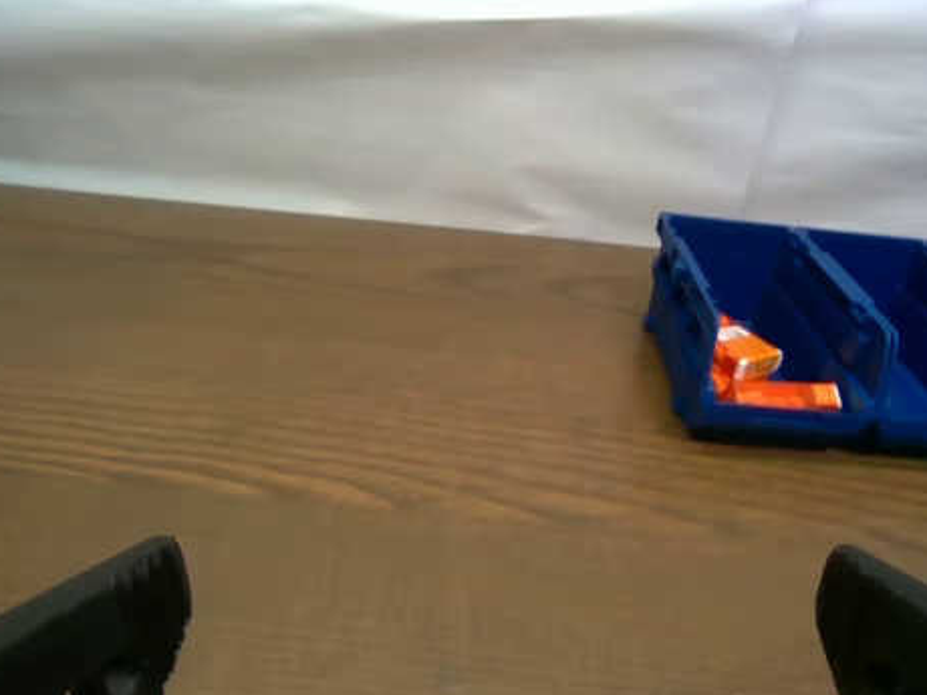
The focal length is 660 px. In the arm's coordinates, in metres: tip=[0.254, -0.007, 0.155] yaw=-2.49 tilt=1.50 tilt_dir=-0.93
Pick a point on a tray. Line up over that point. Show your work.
Tray: pixel (907, 426)
Where the gripper would land: below the picture
Gap right in the picture ~ 0.230 m
Gap up in the picture ~ 0.234 m
Picture right, in the arm's axes = (cos(yaw), sin(yaw)) = (cos(-2.49), sin(-2.49)) = (-0.795, -0.606)
Picture up, in the arm's axes = (-sin(yaw), cos(yaw)) = (0.606, -0.795)
Move = gap right * picture right + gap up * picture up = 0.230 * (-0.795, -0.606) + 0.234 * (0.606, -0.795) = (-0.041, -0.325) m
Goal = tip + move = (0.254, -0.007) + (-0.041, -0.325) = (0.213, -0.332) m
Length of the move = sqrt((-0.041)**2 + (-0.325)**2) = 0.328 m
Lined up already (within 0.02 m)? 0.328 >= 0.02, so no
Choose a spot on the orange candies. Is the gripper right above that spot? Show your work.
Orange candies: pixel (754, 367)
Where the gripper would land: below the picture
Gap right in the picture ~ 0.158 m
Gap up in the picture ~ 0.281 m
Picture right, in the arm's axes = (cos(yaw), sin(yaw)) = (cos(-2.49), sin(-2.49)) = (-0.795, -0.606)
Picture up, in the arm's axes = (-sin(yaw), cos(yaw)) = (0.606, -0.795)
Move = gap right * picture right + gap up * picture up = 0.158 * (-0.795, -0.606) + 0.281 * (0.606, -0.795) = (0.045, -0.319) m
Goal = tip + move = (0.254, -0.007) + (0.045, -0.319) = (0.299, -0.326) m
Length of the move = sqrt(0.045**2 + (-0.319)**2) = 0.322 m
Lined up (within 0.02 m)? 0.322 >= 0.02, so no
